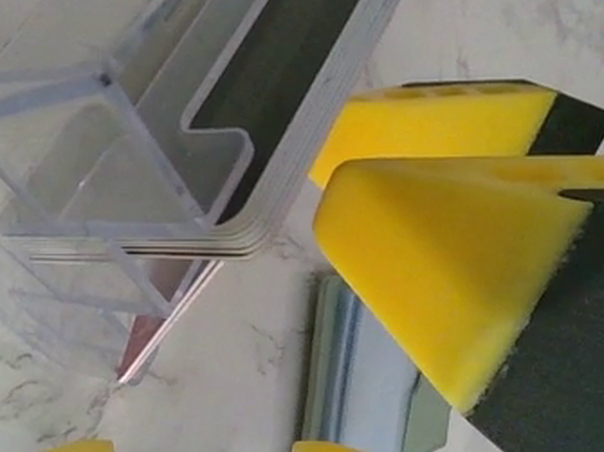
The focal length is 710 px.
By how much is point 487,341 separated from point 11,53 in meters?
0.117

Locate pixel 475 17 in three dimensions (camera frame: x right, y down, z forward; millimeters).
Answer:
(89, -110, 393)

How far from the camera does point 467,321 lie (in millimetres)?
105

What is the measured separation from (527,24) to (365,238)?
39.5cm

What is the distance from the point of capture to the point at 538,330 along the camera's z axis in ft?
0.337

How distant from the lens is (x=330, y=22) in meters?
0.096

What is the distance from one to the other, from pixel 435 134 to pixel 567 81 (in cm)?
42.9

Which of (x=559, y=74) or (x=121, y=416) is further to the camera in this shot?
(x=559, y=74)

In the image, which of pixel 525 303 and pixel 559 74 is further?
pixel 559 74

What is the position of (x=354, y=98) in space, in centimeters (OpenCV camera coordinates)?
(1.2, -3.1, 17.8)

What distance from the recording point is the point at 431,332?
108 mm

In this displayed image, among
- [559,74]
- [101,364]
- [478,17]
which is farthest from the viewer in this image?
[559,74]

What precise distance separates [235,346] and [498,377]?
5.85 inches

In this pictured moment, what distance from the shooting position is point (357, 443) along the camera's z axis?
12.29 inches

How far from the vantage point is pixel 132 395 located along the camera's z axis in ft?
0.664

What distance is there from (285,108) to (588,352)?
55mm

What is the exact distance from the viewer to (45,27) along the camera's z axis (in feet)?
0.518

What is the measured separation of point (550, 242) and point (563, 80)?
0.496 meters

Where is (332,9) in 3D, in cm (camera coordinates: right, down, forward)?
(0.4, -2.9, 9.8)

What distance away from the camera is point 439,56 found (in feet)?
1.179

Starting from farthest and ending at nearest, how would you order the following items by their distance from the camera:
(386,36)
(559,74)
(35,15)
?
1. (559,74)
2. (386,36)
3. (35,15)

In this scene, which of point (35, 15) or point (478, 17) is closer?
point (35, 15)

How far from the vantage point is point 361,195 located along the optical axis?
11.5 cm
